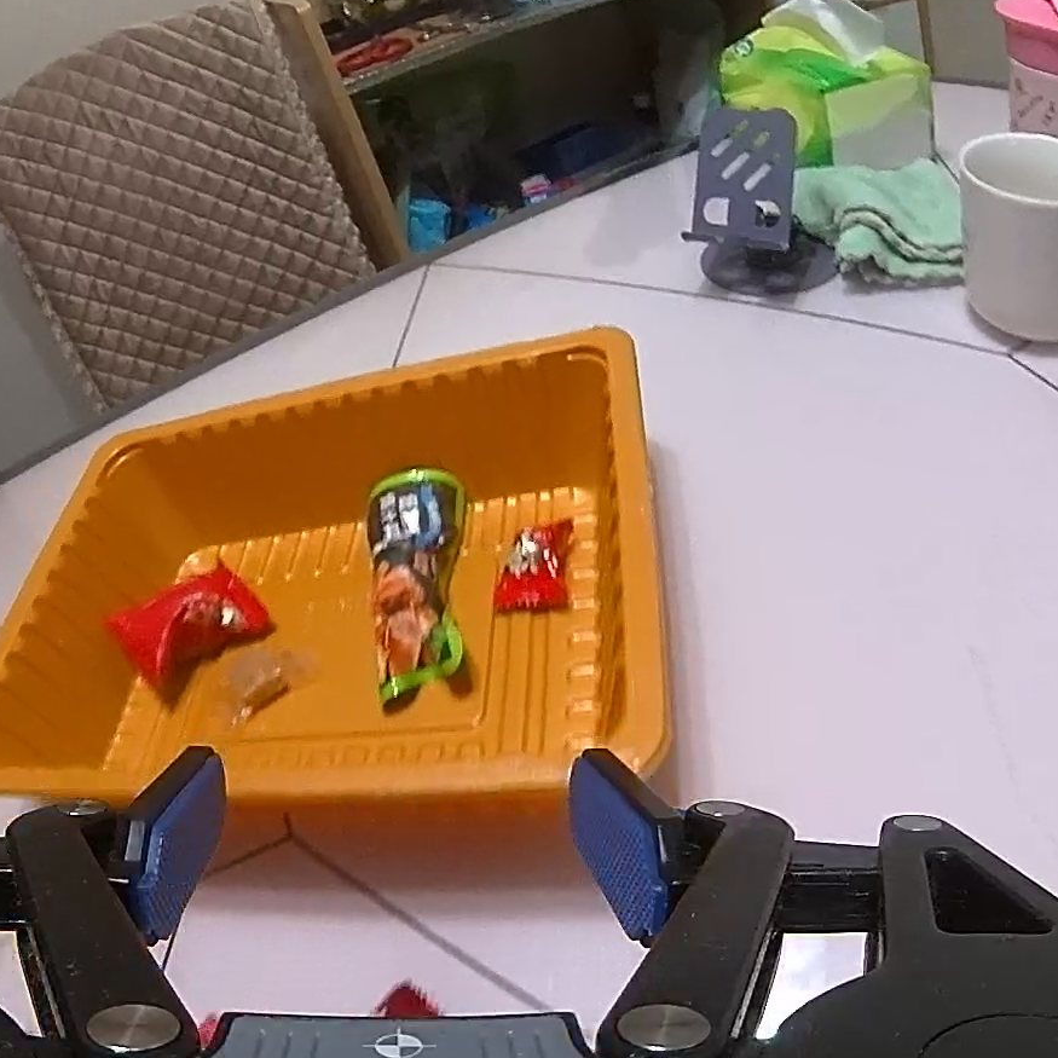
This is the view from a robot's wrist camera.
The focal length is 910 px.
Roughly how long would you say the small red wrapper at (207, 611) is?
At full length, the small red wrapper at (207, 611) measures close to 64 millimetres.
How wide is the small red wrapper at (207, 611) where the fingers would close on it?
The real width of the small red wrapper at (207, 611) is roughly 35 millimetres.
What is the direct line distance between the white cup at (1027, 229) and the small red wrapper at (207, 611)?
From the white cup at (1027, 229) to the small red wrapper at (207, 611) it is 417 millimetres.
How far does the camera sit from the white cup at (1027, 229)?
The estimated depth of the white cup at (1027, 229) from the camera is 321 millimetres.
